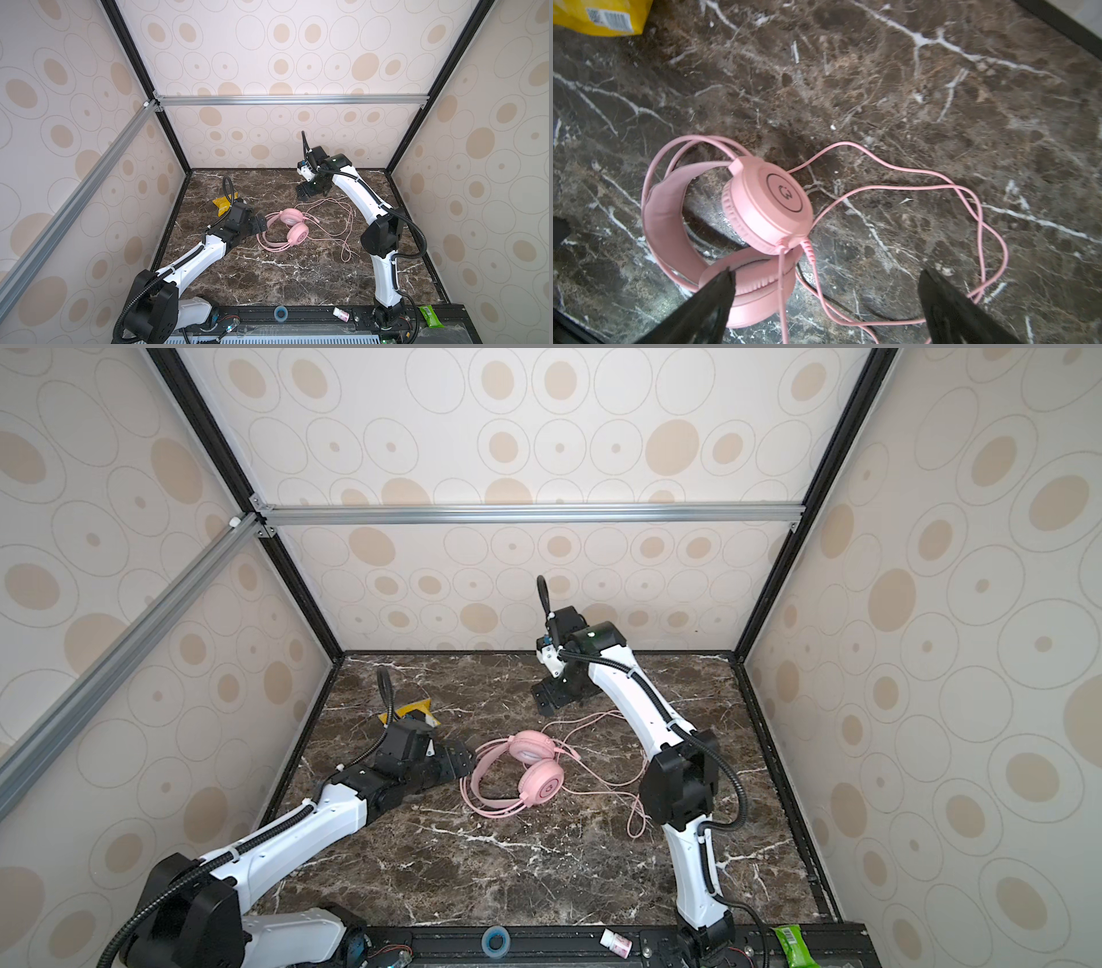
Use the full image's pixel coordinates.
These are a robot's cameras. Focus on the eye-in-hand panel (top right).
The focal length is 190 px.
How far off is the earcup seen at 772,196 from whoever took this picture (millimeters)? Approximately 191 millimeters
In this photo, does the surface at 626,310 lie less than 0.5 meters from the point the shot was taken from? Yes
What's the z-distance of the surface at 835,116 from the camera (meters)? Approximately 0.258 meters
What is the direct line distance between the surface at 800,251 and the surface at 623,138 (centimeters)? Approximately 29.6 centimeters
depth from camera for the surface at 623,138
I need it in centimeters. Approximately 27.6 centimeters
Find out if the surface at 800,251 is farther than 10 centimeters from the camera Yes
